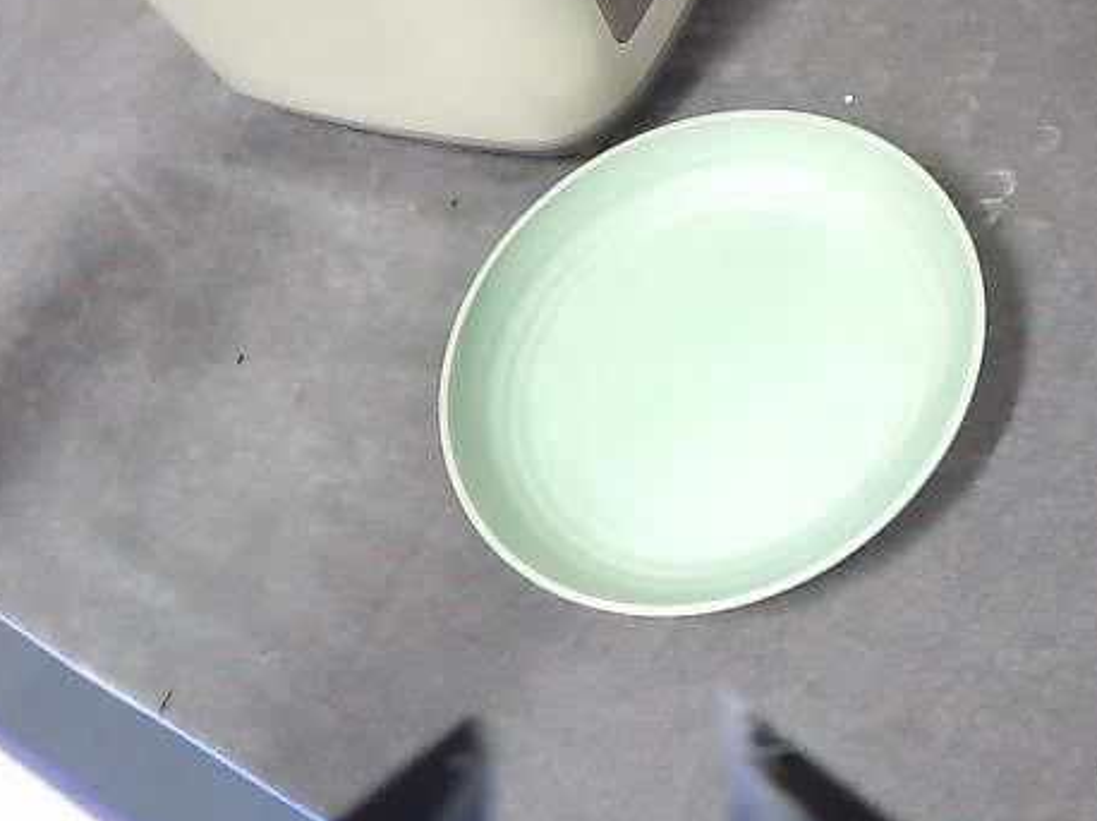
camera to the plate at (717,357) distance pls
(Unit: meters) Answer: 0.393 m.
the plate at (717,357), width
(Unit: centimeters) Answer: 19.7 cm.
